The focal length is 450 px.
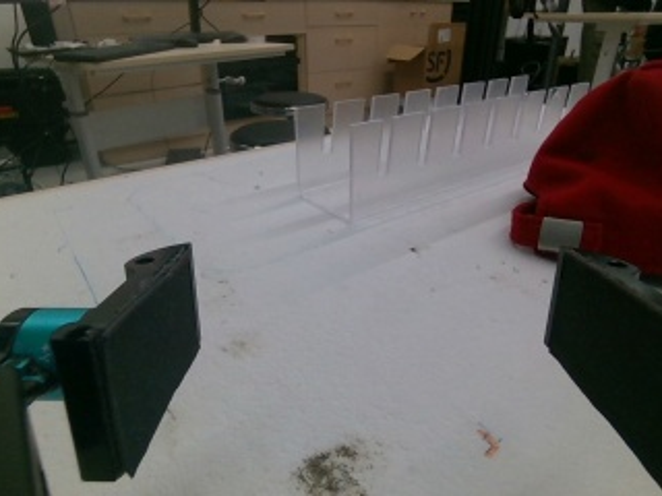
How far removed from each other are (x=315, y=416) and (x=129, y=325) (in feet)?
0.386

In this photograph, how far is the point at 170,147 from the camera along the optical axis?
215.5 cm

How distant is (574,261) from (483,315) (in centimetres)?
15.0

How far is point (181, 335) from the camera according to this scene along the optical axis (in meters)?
0.091

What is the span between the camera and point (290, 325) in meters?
0.227

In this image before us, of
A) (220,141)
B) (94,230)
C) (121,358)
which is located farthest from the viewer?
(220,141)

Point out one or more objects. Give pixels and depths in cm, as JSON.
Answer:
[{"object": "cap", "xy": [654, 164], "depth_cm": 26.2}]

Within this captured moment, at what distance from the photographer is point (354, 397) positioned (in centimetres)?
18.1

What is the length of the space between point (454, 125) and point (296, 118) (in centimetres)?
11.8

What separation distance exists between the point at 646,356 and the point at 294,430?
0.411ft

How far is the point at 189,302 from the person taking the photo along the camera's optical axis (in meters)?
0.096

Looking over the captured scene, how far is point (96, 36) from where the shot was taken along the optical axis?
6.909ft

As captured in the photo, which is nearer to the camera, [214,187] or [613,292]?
[613,292]

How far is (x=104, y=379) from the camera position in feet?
0.212

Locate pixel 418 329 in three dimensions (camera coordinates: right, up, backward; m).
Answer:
(0.044, -0.041, -0.223)

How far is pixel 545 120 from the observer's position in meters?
0.421

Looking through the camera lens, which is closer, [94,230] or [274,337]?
[274,337]

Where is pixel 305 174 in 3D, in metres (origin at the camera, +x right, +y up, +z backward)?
(-0.020, 0.058, -0.355)
